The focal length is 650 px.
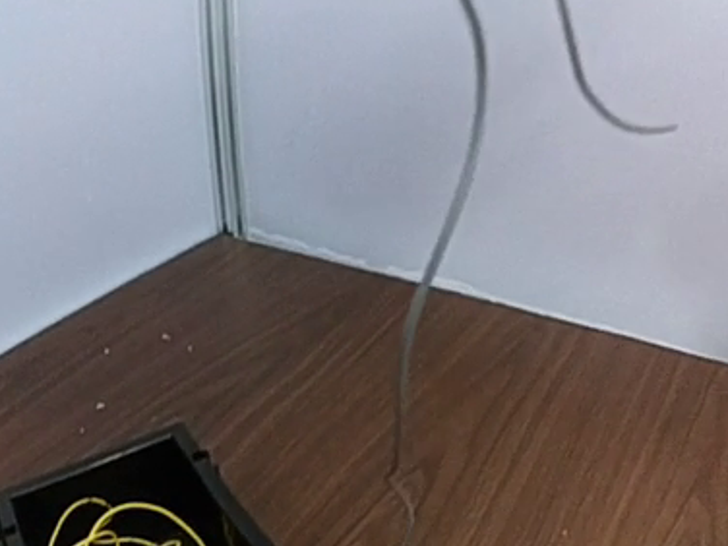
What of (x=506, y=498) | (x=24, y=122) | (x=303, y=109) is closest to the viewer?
(x=506, y=498)

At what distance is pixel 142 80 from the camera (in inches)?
27.72

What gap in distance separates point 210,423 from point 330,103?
0.407 metres

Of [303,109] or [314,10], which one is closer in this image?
[314,10]

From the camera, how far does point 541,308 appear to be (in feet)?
2.263

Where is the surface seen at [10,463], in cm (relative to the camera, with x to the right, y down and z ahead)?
(-27.3, 14.2, 43.8)

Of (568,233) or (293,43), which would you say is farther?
(293,43)

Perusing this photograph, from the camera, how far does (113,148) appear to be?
0.690 meters

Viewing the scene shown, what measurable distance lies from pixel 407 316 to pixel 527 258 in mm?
150

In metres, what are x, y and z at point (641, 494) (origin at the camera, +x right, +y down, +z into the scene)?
(0.190, 0.151, 0.401)

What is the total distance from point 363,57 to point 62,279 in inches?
16.08

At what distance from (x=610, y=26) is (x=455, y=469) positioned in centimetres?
41.2

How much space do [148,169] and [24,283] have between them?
204mm

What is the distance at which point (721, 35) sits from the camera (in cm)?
49.0

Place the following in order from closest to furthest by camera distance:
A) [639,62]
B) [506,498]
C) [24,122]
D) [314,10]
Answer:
[506,498] < [639,62] < [24,122] < [314,10]

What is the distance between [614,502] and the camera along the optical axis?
39.7 cm

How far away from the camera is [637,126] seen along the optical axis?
0.563 metres

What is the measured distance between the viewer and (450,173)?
0.689 metres

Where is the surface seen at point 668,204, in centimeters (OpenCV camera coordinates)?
(29.0, -6.8, 57.4)

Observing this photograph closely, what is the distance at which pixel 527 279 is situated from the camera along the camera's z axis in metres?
0.685

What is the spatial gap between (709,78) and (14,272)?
2.282 ft

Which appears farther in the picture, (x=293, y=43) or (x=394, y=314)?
(x=293, y=43)

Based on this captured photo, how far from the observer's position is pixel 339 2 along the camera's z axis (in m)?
0.682
